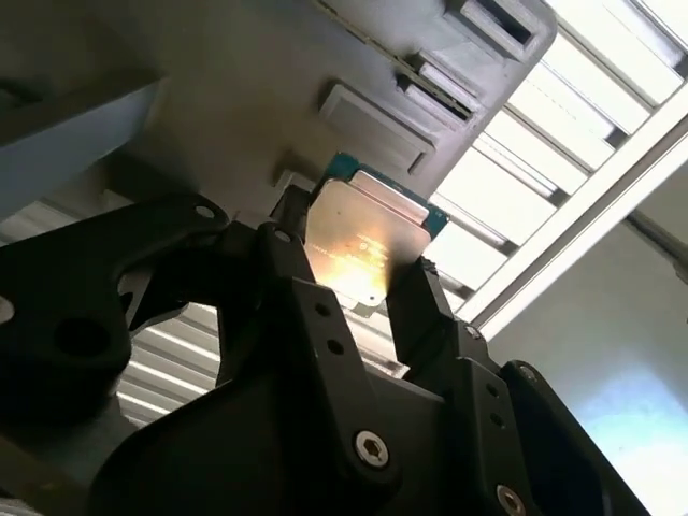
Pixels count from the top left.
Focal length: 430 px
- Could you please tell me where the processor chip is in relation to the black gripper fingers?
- The processor chip is between the black gripper fingers.
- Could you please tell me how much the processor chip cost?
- I'm afraid I can't tell the chip's price from a photo.
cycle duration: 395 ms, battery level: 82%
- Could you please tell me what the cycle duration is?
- The cycle duration is 395 ms.
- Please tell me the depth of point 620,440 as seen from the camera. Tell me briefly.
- Close to 164.4 cm.
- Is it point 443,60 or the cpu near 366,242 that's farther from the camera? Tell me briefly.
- Point 443,60.
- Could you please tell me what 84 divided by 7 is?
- It is 12.
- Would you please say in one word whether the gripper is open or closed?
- Closed
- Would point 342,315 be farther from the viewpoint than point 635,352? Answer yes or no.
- No
